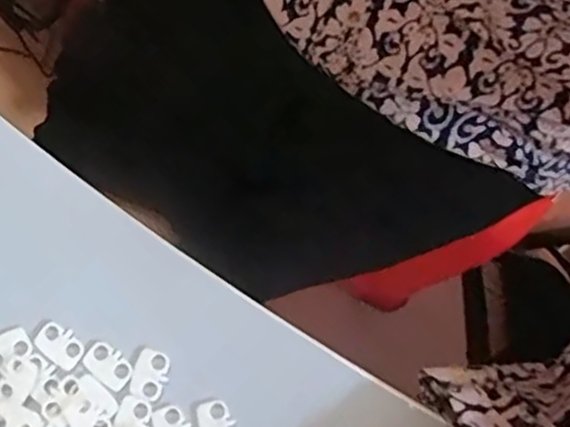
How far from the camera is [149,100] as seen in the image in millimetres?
440

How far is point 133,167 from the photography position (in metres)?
0.445

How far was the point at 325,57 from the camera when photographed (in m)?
0.376

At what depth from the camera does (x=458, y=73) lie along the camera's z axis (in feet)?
1.238

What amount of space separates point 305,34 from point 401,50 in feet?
0.163

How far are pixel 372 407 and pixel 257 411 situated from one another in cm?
4.2

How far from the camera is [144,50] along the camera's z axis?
17.05 inches

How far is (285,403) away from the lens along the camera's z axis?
0.887ft

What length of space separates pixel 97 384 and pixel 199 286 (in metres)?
0.052

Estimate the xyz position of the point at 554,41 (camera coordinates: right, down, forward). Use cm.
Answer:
(11.9, -7.9, 33.5)

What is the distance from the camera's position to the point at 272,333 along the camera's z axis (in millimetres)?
273

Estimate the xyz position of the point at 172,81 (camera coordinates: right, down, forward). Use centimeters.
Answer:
(-7.1, -8.4, 43.7)

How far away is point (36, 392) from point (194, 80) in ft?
0.777

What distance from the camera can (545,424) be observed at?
25.4 cm

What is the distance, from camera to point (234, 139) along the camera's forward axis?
44.0 centimetres

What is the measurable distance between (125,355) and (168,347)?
0.017m

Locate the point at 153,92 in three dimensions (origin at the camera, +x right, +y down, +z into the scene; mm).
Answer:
(-84, -77, 439)
